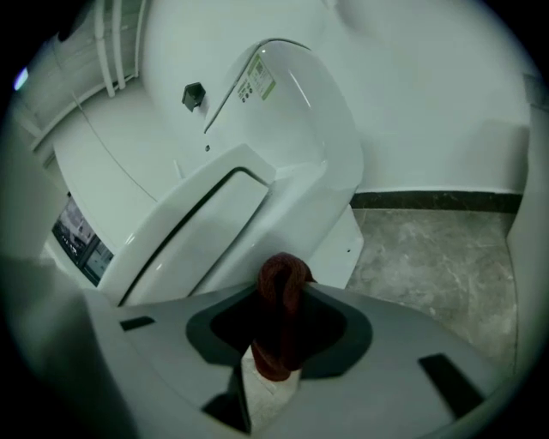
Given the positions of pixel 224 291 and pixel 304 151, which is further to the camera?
pixel 304 151

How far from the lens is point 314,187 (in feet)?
0.469

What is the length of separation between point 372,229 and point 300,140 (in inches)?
19.39

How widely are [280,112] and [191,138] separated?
55.29 inches

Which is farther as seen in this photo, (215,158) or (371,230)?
(371,230)

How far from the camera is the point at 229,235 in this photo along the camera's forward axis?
10.4 cm

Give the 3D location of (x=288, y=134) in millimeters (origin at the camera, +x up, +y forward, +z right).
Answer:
(138, 187, 14)

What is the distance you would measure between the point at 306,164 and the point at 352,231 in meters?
0.348

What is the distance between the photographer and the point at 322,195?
0.152m

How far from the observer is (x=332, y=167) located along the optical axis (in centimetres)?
16.3

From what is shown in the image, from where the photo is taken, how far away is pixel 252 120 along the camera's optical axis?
223 mm

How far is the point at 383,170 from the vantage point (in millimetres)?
415

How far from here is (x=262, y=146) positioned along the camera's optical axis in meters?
0.242

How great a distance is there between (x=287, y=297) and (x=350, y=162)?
0.233 meters

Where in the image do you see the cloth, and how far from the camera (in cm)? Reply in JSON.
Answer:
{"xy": [280, 282], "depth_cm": 9.0}

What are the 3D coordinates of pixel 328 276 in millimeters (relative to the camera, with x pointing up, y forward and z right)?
(-166, 344, 140)

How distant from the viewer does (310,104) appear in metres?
0.137

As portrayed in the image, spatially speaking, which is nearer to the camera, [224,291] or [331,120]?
[224,291]
